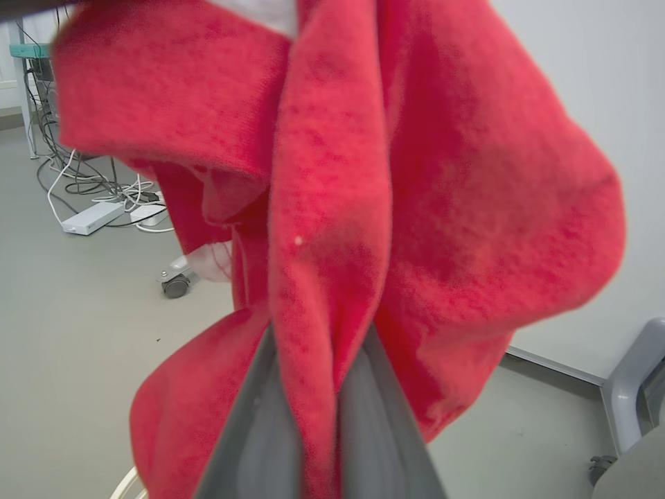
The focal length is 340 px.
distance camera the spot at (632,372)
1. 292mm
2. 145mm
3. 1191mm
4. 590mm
4
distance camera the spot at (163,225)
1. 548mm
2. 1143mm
2
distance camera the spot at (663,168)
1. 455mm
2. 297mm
1
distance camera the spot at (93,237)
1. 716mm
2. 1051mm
2
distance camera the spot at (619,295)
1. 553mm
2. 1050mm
1
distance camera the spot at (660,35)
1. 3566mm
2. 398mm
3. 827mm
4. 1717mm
2
